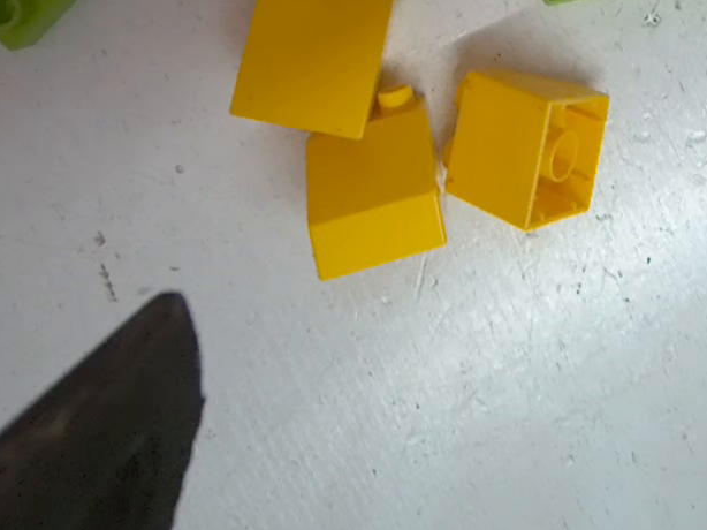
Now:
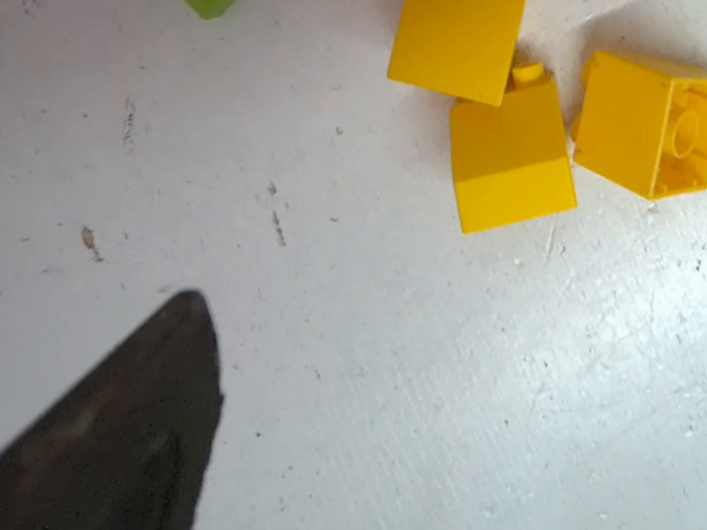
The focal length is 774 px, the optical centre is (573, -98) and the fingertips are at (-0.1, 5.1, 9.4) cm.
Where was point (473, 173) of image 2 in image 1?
[331, 214]
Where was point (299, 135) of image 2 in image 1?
[132, 176]
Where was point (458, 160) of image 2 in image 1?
[314, 201]
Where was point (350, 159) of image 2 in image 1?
[193, 200]
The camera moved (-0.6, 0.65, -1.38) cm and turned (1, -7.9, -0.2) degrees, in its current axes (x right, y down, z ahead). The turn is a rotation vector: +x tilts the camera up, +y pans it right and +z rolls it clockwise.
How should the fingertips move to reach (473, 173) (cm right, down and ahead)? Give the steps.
Match in image 1: (331, 214)
Lens distortion: small
Without the rotation = (331, 214) rotated by (-1, 7.9, 0.2) degrees = (442, 219)
Disparity in y = 219 - 173 = 46 px
Pixels from centre = 219 - (-98) = 317 px
Depth = (focal length · move down - pixels from centre · move ahead) / disparity = (774 · 0.65 - 317 · (-1.38)) / 46 = (503.1 - (-437.46)) / 46 = 940.56 / 46 = 20.4 cm
Right of the camera ≈ -2.6 cm
Down from the camera ≈ 6.7 cm
From the fingertips = (right, down, depth) - fingertips = (-2.6, 6.7, 20.4) - (-0.1, 5.1, 9.4) = (-2.5, 1.6, 11.0) cm
Would the fingertips close on that exact spot? no
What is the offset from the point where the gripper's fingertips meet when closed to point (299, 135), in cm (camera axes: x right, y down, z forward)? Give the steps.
Match in image 1: (132, 176)
Lens distortion: small
Without the rotation = (132, 176) rotated by (-1, 7.9, 0.2) degrees = (261, 172)
Disparity in x = 261 - 299 = -38 px
Pixels from centre = 261 - 573 = -312 px
Depth = (focal length · move right - pixels from centre · move ahead) / disparity = (774 · (-0.6) - (-312) · (-1.38)) / (-38) = (-464.4 - 430.56) / (-38) = -894.96 / (-38) = 23.6 cm
Right of the camera ≈ -8.4 cm
Down from the camera ≈ 6.7 cm
From the fingertips = (right, down, depth) - fingertips = (-8.4, 6.7, 23.6) - (-0.1, 5.1, 9.4) = (-8.3, 1.6, 14.2) cm
Would the fingertips close on that exact spot? no
